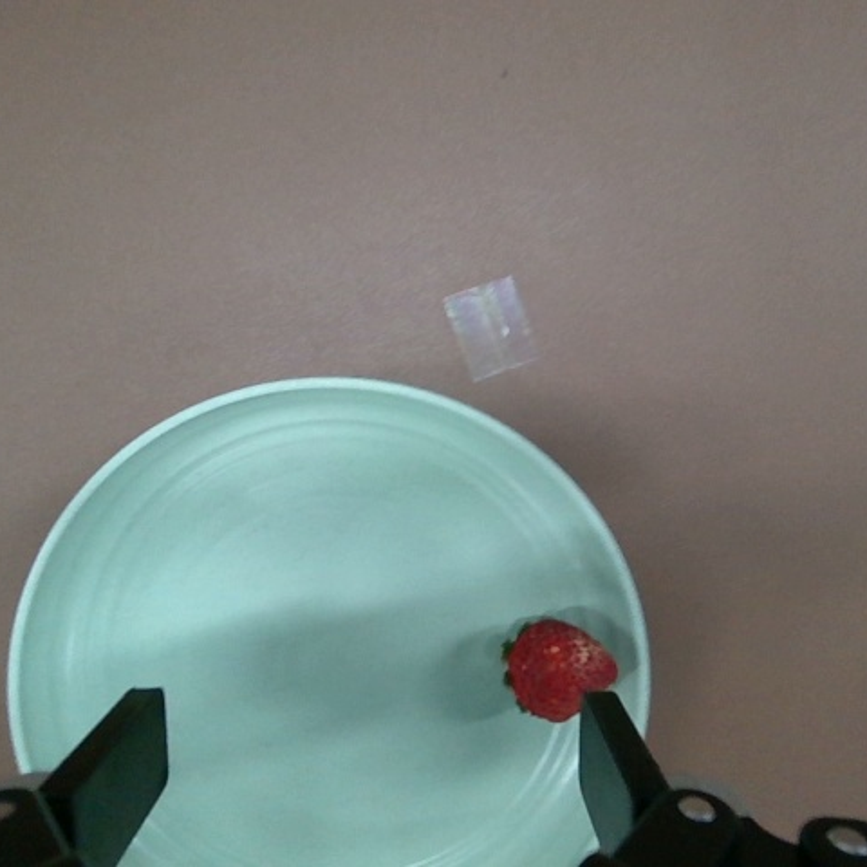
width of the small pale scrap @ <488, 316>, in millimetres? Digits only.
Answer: 24
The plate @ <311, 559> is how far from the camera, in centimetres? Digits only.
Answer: 23.5
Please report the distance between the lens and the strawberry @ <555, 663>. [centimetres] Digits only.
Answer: 21.4
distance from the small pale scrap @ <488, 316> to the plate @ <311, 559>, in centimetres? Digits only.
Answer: 10.0
